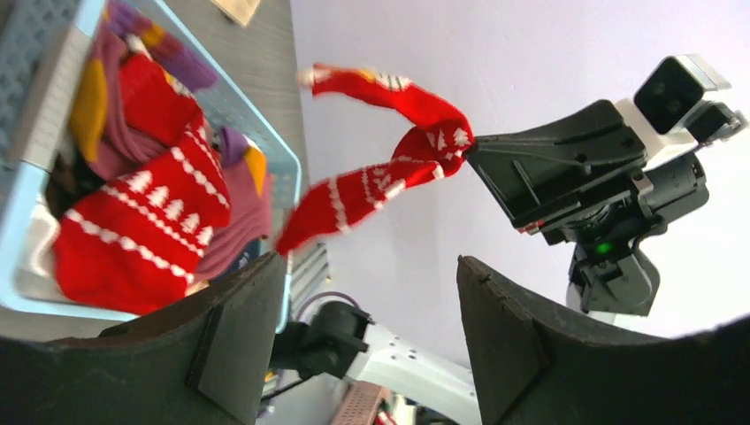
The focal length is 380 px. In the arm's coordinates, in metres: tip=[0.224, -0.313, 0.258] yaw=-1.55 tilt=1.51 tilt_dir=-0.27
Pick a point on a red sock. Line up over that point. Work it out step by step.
Red sock: pixel (136, 230)
Where the gripper would land: (46, 278)
Gap right in the image ≈ 0.041 m
Gap up in the image ≈ 0.040 m
Image right, in the arm's axes = (cos(yaw), sin(yaw)) = (cos(-1.55), sin(-1.55)) = (0.021, -1.000)
Image up, in the arm's axes = (-sin(yaw), cos(yaw)) = (1.000, 0.021)
Move = gap right × image right + gap up × image up = 0.041 × (0.021, -1.000) + 0.040 × (1.000, 0.021) = (0.041, -0.040) m
Goal = tip + move = (0.224, -0.313) + (0.041, -0.040) = (0.265, -0.353) m
Distance to move = √(0.041² + (-0.040)²) = 0.057 m
Lined up already (within 0.02 m)? 0.057 ≥ 0.02, so no
